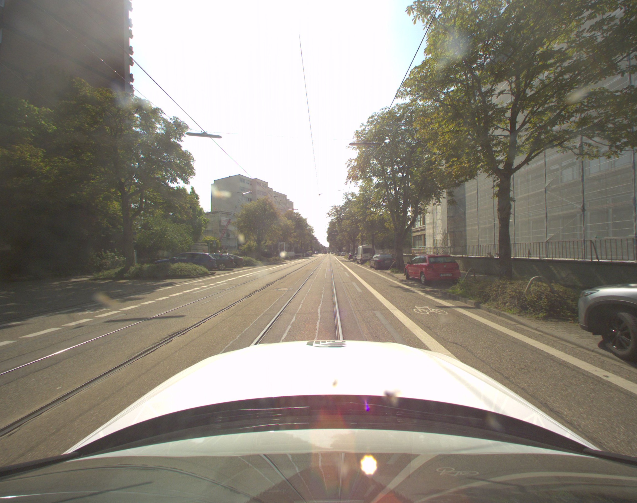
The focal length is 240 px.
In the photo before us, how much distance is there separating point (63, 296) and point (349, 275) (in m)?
12.9

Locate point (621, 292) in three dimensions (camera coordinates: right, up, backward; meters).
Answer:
(4.24, -0.59, -3.38)

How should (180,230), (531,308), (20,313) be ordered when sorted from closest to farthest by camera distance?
(531,308) → (20,313) → (180,230)

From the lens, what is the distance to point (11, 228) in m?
12.0

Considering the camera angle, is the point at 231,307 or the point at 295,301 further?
the point at 295,301

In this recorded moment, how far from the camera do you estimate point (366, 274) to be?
644 inches

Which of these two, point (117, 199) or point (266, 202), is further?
point (266, 202)

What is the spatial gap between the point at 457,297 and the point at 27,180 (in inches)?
894

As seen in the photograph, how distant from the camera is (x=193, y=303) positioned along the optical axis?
725cm

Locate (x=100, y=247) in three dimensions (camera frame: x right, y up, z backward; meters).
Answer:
(-20.29, 0.25, -21.69)

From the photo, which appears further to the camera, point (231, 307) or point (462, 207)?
point (462, 207)

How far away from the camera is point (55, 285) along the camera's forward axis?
1172 centimetres

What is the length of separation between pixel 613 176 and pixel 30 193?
114ft

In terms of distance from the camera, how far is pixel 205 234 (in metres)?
60.5

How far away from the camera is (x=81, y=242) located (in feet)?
51.9

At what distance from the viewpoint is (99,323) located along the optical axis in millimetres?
5313

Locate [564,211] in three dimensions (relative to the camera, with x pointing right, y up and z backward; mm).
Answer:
(16977, 2700, -16772)

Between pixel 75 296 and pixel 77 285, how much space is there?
12.5 ft

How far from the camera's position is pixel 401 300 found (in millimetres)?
7436

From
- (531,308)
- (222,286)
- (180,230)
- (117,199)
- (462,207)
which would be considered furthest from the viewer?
(462,207)

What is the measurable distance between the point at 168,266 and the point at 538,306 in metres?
17.4

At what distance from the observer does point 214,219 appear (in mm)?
56967

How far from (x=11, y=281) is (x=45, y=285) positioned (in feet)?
11.9
